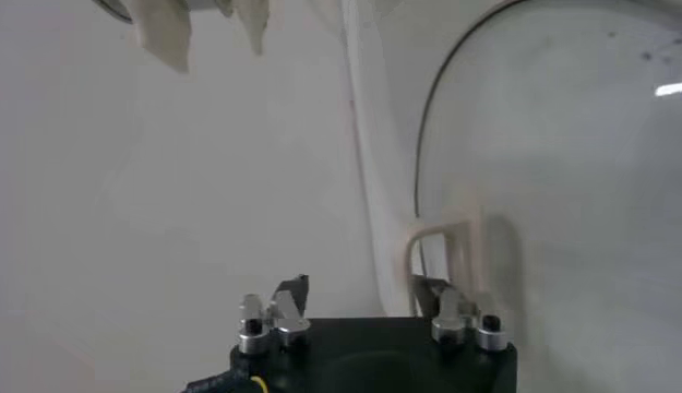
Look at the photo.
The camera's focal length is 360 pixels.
Query: Please identify which of pixel (100, 24) and pixel (576, 171) is nearest the camera.
A. pixel (576, 171)
B. pixel (100, 24)
Result: A
Query: Which is further off, pixel (283, 225) or pixel (647, 367)?
A. pixel (283, 225)
B. pixel (647, 367)
Result: A
Query: What's the z-distance of pixel (12, 120) from the camera?
A. 70.4 centimeters
B. 24.9 centimeters
C. 35.2 centimeters
D. 49.8 centimeters
Result: D
Query: Relative to the camera, is pixel (505, 223) farther off than pixel (277, 273)?
A. Yes
B. No
Result: B
